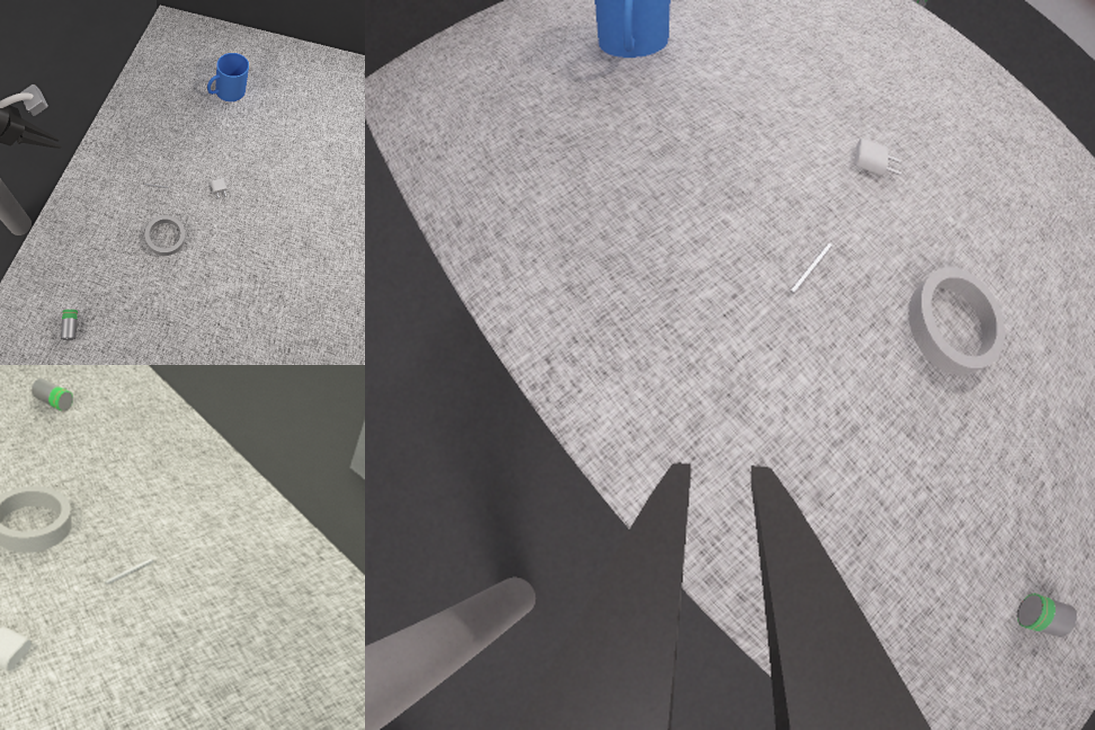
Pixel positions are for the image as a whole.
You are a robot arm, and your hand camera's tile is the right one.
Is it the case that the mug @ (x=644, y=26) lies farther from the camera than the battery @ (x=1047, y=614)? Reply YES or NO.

YES

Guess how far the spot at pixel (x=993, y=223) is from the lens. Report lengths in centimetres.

43.3 centimetres from the camera.

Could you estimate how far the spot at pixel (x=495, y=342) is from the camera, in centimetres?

Depth: 31.8 centimetres.

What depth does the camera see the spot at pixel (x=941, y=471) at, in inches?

13.4 inches, roughly.

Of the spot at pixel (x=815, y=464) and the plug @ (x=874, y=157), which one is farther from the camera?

the plug @ (x=874, y=157)

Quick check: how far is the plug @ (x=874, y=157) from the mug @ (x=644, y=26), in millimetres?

That's roughly 294 millimetres.

